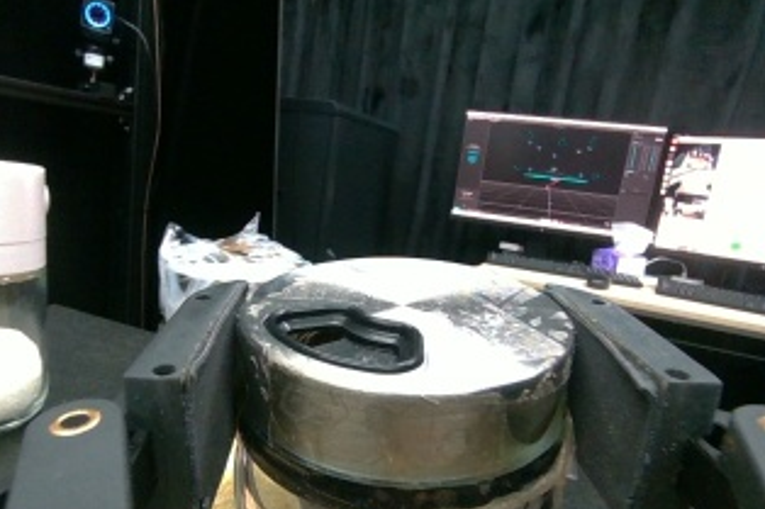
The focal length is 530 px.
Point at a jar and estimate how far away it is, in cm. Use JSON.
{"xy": [403, 459], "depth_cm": 6.8}
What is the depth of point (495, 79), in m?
1.969
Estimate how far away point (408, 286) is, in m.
0.099
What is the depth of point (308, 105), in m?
1.540
